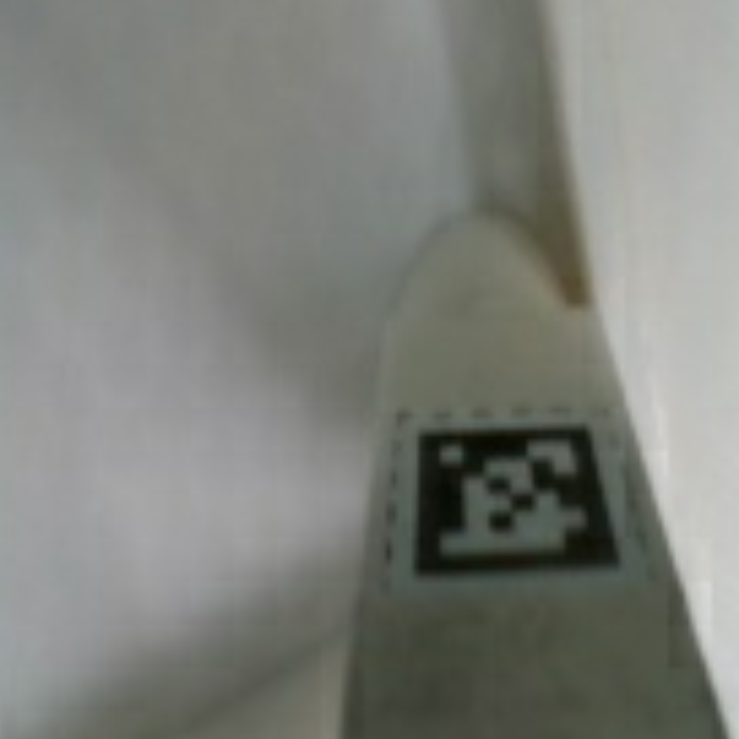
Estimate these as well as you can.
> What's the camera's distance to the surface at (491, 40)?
141 mm
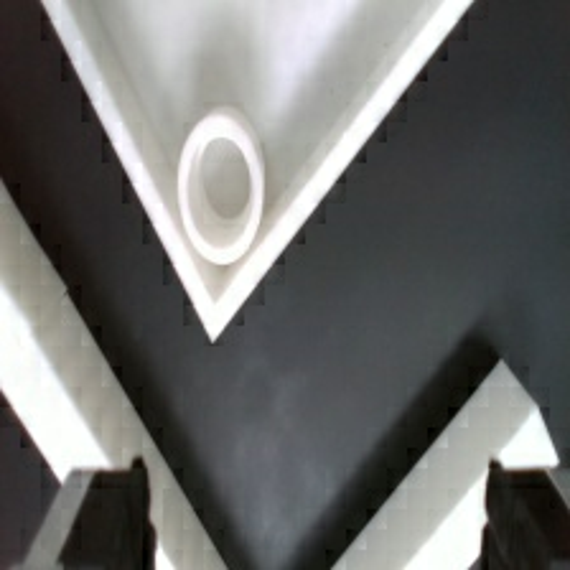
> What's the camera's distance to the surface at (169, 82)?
171 mm
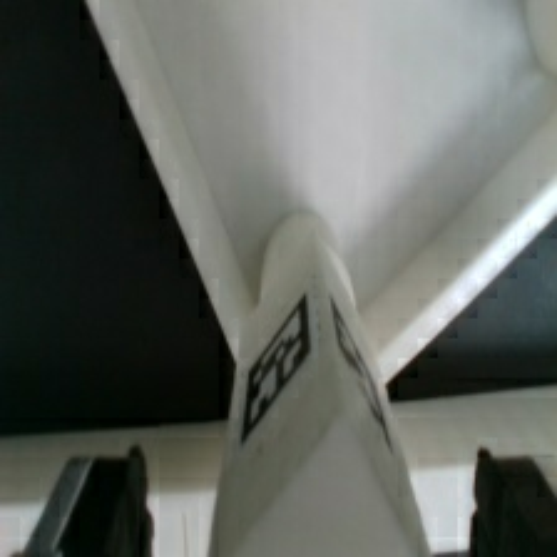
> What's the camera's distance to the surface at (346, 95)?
146 mm
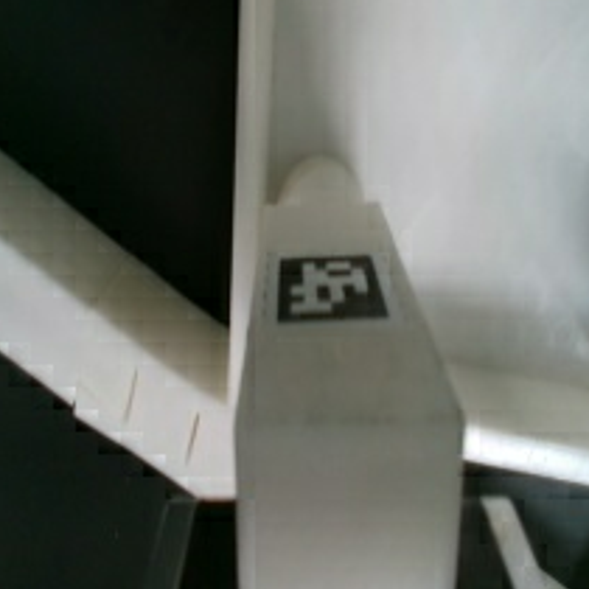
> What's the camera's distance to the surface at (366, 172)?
145 mm
